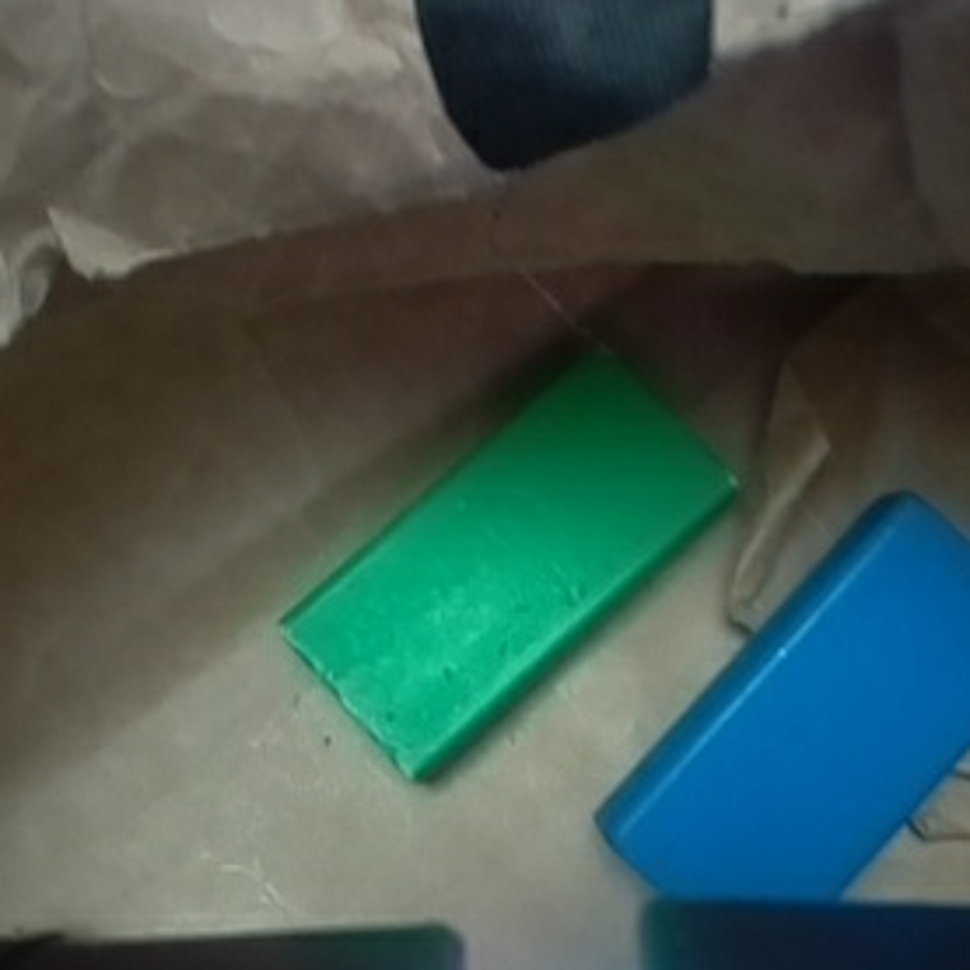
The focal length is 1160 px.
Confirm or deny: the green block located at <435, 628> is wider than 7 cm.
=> no
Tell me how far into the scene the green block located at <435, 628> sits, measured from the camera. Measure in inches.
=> The camera is 6.2 in from the green block located at <435, 628>.
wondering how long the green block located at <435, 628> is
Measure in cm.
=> I'd guess 6.0 cm.
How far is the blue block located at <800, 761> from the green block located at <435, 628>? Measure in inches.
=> Just about 2.0 in.
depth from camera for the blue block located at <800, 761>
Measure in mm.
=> That's 148 mm.
